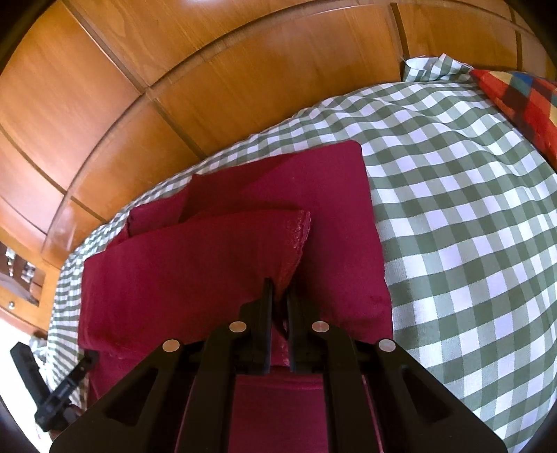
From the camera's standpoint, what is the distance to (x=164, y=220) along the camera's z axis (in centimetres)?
22.0

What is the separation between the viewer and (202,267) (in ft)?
0.446

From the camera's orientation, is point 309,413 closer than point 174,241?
Yes

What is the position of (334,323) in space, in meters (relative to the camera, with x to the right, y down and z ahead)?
(0.028, 0.045, 0.097)

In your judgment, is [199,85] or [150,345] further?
[199,85]

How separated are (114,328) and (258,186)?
0.199 m

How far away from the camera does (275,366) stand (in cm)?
10.1

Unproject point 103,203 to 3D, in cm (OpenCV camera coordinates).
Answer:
(-42.9, -7.1, 39.0)

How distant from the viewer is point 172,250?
155 mm

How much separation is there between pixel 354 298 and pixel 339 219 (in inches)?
1.76

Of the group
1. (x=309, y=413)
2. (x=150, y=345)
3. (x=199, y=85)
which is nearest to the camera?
(x=309, y=413)

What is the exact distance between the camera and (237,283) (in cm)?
12.2

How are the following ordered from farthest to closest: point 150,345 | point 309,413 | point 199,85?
point 199,85 → point 150,345 → point 309,413

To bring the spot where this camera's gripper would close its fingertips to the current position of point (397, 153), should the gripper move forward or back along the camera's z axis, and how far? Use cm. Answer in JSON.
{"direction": "forward", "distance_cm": 2.3}

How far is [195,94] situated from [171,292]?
0.270 metres

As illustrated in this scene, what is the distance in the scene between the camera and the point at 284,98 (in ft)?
0.889

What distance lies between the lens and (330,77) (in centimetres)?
24.2

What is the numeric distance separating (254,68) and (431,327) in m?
0.331

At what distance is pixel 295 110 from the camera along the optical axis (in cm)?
28.8

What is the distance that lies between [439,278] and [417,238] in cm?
3.0

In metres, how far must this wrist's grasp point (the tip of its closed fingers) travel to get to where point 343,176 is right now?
0.083

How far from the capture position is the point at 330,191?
128 mm

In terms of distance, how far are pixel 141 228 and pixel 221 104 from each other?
0.208 meters

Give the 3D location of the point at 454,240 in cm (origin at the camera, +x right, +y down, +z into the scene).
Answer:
(11.4, 0.5, 10.5)

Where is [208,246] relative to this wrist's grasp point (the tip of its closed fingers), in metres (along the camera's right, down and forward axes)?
(-0.049, -0.027, 0.011)

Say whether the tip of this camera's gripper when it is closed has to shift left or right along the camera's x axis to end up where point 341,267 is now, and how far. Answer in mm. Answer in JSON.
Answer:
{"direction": "right", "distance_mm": 32}

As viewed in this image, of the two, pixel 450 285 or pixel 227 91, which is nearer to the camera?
pixel 450 285
